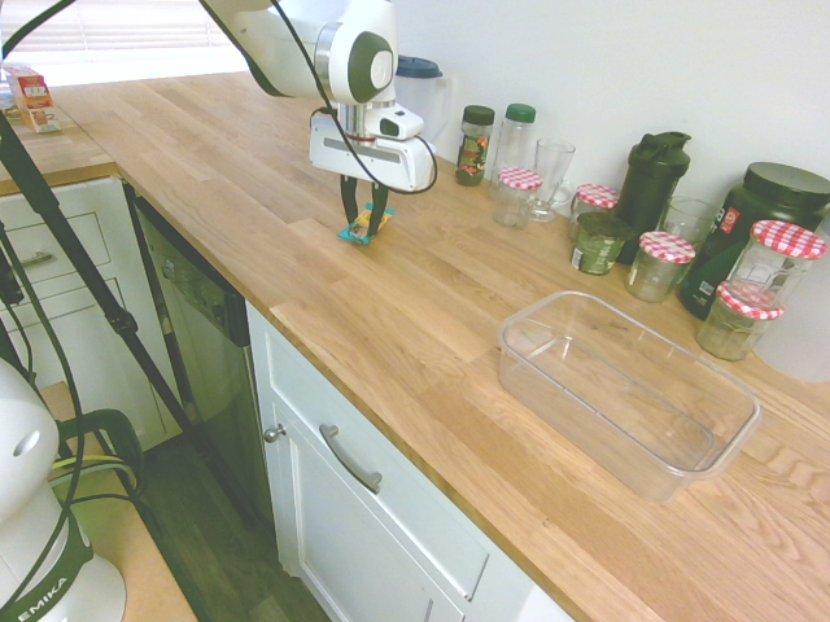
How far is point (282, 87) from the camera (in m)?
0.668
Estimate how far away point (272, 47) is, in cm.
63.3
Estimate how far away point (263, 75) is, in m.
0.658
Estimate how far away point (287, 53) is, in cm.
63.3
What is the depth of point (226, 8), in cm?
50.8
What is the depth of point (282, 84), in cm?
66.4
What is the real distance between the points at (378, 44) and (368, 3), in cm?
7.4
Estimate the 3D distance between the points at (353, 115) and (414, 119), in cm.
9.0
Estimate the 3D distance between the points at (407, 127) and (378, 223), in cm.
18.2
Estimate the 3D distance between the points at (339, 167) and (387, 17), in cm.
23.2
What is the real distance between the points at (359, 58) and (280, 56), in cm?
10.3
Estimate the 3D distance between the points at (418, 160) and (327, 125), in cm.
15.9
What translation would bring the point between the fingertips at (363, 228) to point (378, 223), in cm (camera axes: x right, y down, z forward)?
2.6, -0.6, -1.8
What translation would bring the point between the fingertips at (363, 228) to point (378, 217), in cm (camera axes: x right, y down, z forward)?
2.7, -1.4, -3.1
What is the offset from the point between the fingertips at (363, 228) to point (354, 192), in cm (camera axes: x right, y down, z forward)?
-1.2, -5.6, -3.0
